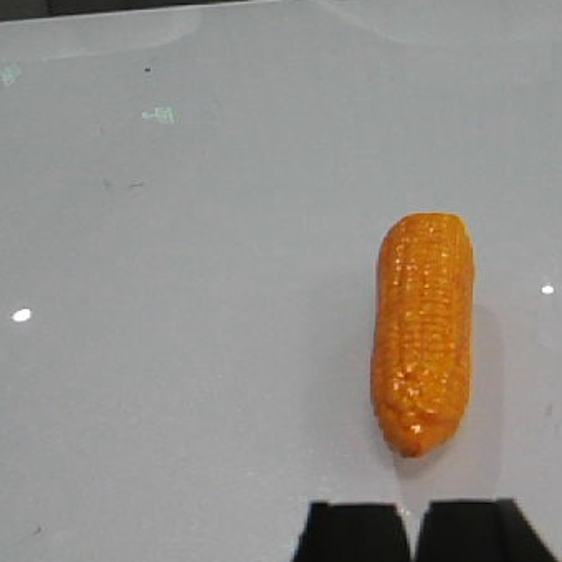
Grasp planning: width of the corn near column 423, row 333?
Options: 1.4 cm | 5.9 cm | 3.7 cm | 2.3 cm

3.7 cm

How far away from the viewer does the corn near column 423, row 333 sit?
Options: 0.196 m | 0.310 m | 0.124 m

0.310 m

